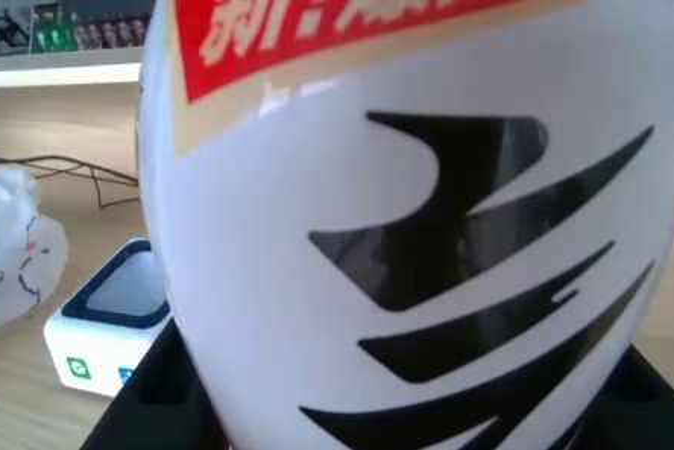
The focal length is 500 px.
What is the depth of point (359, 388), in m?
0.064
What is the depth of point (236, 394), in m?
0.073
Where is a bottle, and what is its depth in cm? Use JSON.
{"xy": [413, 228], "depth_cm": 5.3}
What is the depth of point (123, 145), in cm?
73.6
